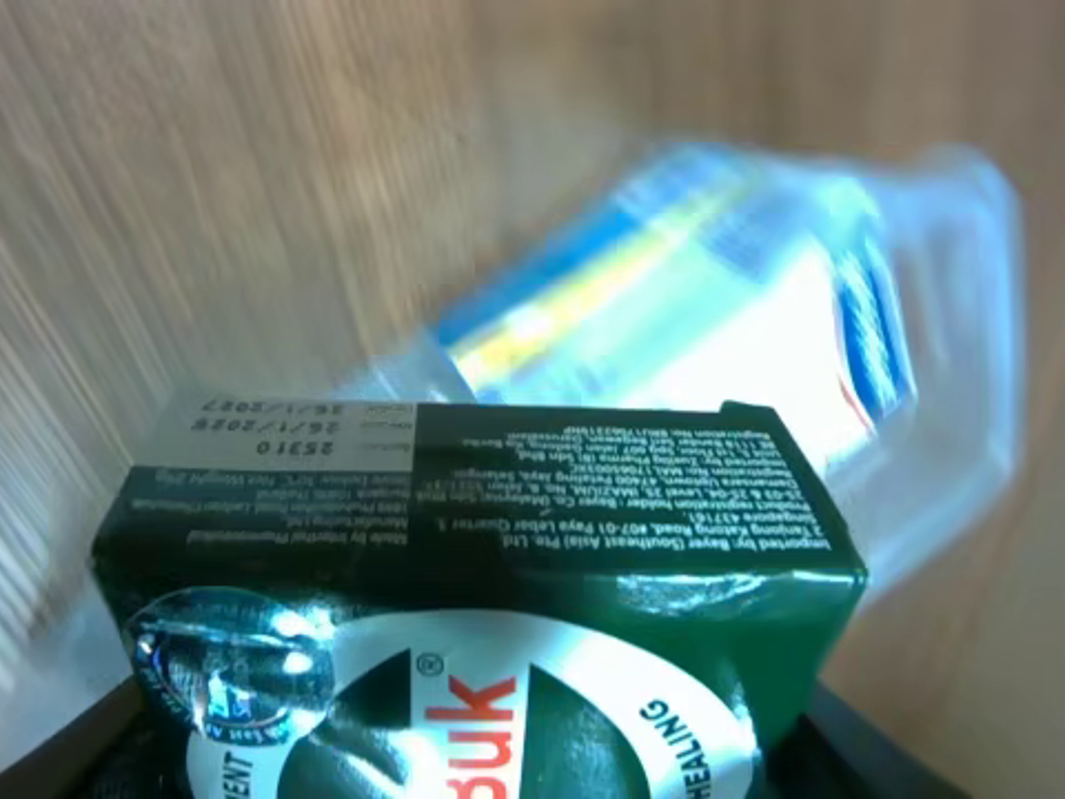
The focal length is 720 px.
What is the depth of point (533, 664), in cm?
6.1
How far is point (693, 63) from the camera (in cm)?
22.5
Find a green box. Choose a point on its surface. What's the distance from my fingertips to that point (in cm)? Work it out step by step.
Where the fingertips would meet: at (469, 656), depth ≈ 9.5 cm
Green box: at (458, 600), depth ≈ 5.7 cm
Forward = object depth - fingertip depth = 5.7 - 9.5 = -3.8 cm
Right of the fingertips ≈ -0.1 cm
Down from the fingertips ≈ -1.8 cm
Straight-line distance = √(forward² + right² + down²) = √((-3.8)² + (-0.1)² + (-1.8)²) = 4.2 cm
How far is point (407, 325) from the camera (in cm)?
23.3
